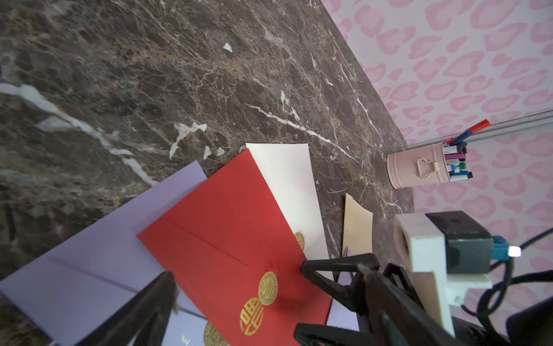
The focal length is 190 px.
To line the tool tip up with the gold seal at [269, 282], do you move up or down in the image?
Answer:
down
Along the direction of approach, how far does the yellow seal at [298, 234] lie ahead of the tips (centimetres)? Just the number.
Answer:
11.0
Verify: TCP axis passes within 4 cm of the lilac envelope at [102, 261]. Answer yes or no.
Answer:
no
What is the separation between the fingertips and the red envelope at [223, 238] (centimetres)? Just the number.
Answer:
7.8
Left of the end effector or right of it, where's the yellow seal at [298, 234]?
Answer:
right
